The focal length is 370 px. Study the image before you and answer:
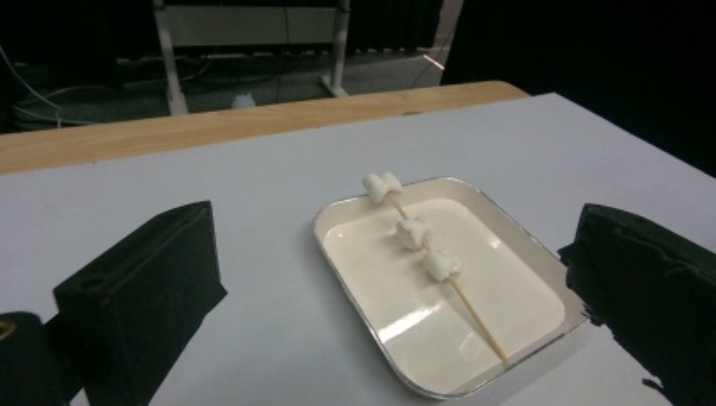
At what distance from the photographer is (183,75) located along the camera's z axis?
175.8cm

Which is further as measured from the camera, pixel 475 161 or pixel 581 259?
pixel 475 161

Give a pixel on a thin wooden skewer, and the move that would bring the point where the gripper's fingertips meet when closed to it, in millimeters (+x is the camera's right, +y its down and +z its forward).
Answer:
[471, 310], offset (62, 60, 118)

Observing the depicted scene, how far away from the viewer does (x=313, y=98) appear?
1.73 m

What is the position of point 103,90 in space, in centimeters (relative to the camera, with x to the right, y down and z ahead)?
(-111.4, -49.4, 159.3)

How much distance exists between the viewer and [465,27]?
1232 mm

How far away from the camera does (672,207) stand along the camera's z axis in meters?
0.36

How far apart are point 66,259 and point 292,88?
5.494 feet

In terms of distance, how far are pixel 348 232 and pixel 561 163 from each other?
0.27 meters

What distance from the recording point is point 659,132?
731 mm

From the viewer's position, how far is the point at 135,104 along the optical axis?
61.06 inches

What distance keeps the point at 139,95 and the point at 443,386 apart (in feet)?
6.00

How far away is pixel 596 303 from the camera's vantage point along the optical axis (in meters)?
0.08

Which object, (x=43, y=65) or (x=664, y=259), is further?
(x=43, y=65)

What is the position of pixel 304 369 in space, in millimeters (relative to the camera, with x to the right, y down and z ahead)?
(-28, 88, 194)

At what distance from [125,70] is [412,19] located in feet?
5.05

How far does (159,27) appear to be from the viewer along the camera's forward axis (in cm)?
136.6

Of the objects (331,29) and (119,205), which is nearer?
(119,205)
